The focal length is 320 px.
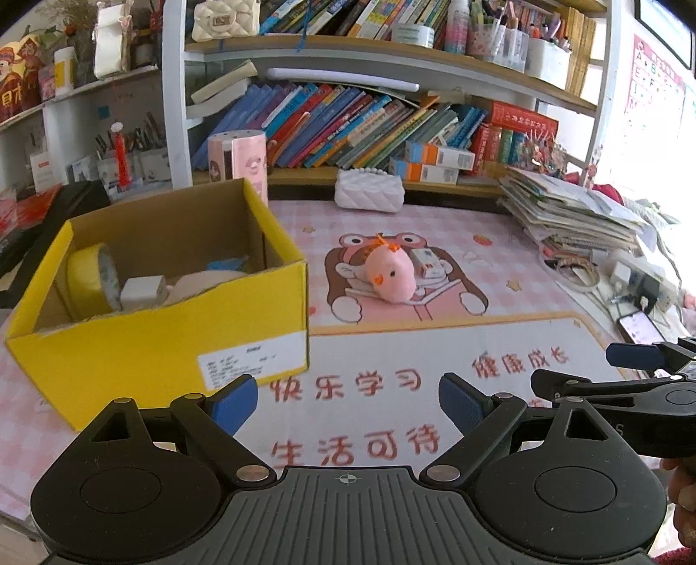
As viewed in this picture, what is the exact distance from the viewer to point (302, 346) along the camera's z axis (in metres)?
0.268

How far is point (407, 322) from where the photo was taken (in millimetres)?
356

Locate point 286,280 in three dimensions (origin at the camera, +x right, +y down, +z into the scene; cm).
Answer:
(-4.4, -1.3, 22.2)

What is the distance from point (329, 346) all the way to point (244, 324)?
11.4 centimetres

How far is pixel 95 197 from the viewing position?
538mm

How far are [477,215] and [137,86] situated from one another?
971mm

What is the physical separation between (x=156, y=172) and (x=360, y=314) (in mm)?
684

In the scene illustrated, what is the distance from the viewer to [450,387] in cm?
12.7

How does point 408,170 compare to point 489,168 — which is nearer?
point 408,170

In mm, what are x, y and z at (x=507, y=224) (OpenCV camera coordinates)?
(335, -161, 620)

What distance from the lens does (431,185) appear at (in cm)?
64.4

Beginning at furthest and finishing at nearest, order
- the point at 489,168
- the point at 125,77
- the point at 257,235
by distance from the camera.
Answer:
the point at 489,168, the point at 125,77, the point at 257,235

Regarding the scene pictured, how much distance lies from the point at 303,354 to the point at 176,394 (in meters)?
0.115

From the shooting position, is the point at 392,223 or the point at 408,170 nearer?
the point at 392,223

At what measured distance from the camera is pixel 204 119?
57.7cm

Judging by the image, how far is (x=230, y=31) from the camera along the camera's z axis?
0.398 m

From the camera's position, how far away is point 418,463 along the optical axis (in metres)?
0.227

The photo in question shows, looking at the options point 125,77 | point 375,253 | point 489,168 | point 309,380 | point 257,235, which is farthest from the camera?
point 489,168

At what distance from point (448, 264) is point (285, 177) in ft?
1.209

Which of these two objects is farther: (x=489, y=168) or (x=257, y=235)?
(x=489, y=168)

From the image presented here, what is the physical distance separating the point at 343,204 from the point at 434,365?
14.29 inches

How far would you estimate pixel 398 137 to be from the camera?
24.92 inches

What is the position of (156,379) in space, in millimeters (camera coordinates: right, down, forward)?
(-144, 59, 207)
